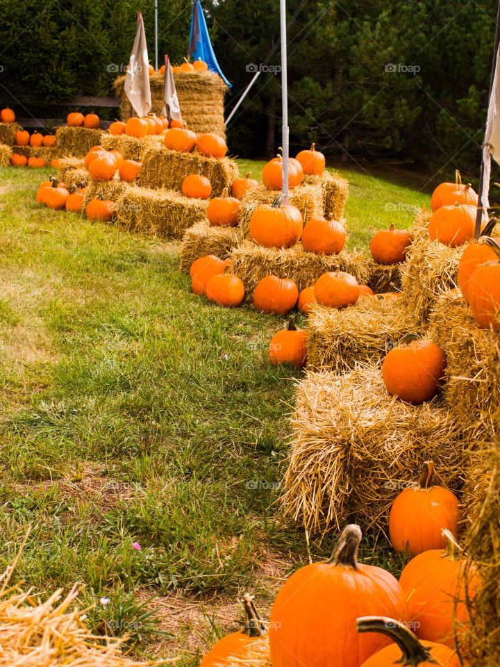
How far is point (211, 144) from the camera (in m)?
7.64
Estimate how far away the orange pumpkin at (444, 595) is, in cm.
163.6
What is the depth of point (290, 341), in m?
4.01
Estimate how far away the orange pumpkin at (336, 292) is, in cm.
408.2
